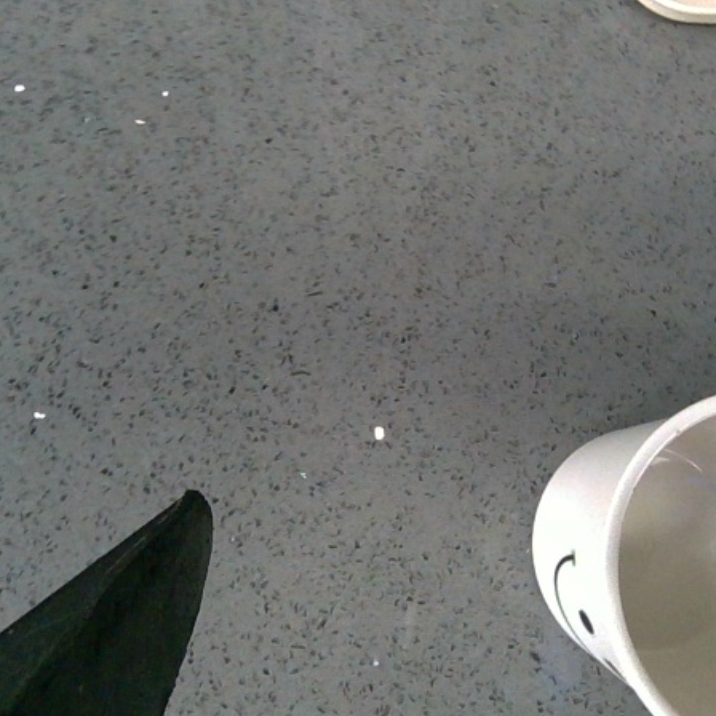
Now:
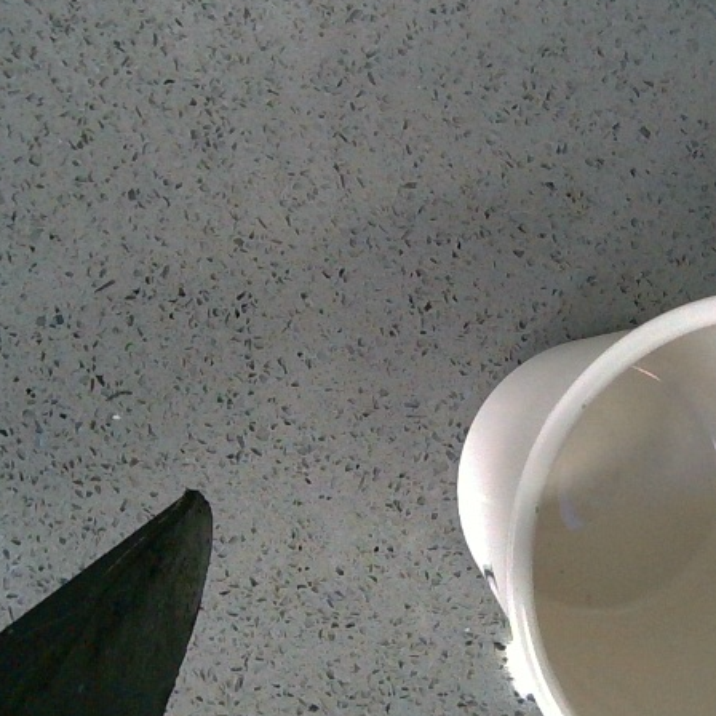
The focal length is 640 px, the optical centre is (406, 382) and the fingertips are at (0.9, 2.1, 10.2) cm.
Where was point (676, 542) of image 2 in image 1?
[698, 608]
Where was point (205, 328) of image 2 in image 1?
[376, 343]
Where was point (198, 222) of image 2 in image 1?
[394, 269]
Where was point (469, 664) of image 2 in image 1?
[506, 664]
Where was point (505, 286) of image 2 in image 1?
[604, 376]
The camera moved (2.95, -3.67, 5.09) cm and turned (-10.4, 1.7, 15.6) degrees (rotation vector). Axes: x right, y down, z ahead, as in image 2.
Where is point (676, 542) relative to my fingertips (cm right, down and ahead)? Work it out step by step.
Same point in image 1: (698, 608)
Lens distortion: small
Without the rotation = (698, 608) rotated by (10.4, -1.7, -15.6) degrees = (698, 405)
Disparity in y = 405 - 542 = -137 px
Pixels from centre = 405 - 382 = 23 px
Depth = (focal length × move down - pixels from centre × move ahead) / disparity = (640 × (-3.67) - 23 × 5.09) / (-137) = (-2348.8 - 117.07) / (-137) = -2465.87 / (-137) = 18.0 cm
Right of the camera = (x - centre x) × depth / focal length = (676 - 406) × 18.0 / 640 = 7.6 cm
Down from the camera = (y - centre y) × depth / focal length = (542 - 382) × 18.0 / 640 = 4.5 cm
Offset = (right, down, depth) - fingertips = (7.6, 4.5, 18.0) - (0.9, 2.1, 10.2) = (6.7, 2.4, 7.8) cm
Would the fingertips close on that exact spot? no
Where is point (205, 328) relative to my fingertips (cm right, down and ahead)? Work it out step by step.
Same point in image 1: (376, 343)
Lens distortion: small
Without the rotation = (376, 343) rotated by (10.4, -1.7, -15.6) degrees = (330, 238)
Disparity in x = 330 - 205 = 125 px
Pixels from centre = 330 - 406 = -76 px
Depth = (focal length × move right - pixels from centre × move ahead) / disparity = (640 × 2.95 - (-76) × 5.09) / 125 = (1888 - (-386.84)) / 125 = 2274.84 / 125 = 18.2 cm
Right of the camera = (x - centre x) × depth / focal length = (205 - 406) × 18.2 / 640 = -5.7 cm
Down from the camera = (y - centre y) × depth / focal length = (328 - 382) × 18.2 / 640 = -1.5 cm
Offset = (right, down, depth) - fingertips = (-5.7, -1.5, 18.2) - (0.9, 2.1, 10.2) = (-6.6, -3.6, 8.0) cm
Would the fingertips close on that exact spot? no
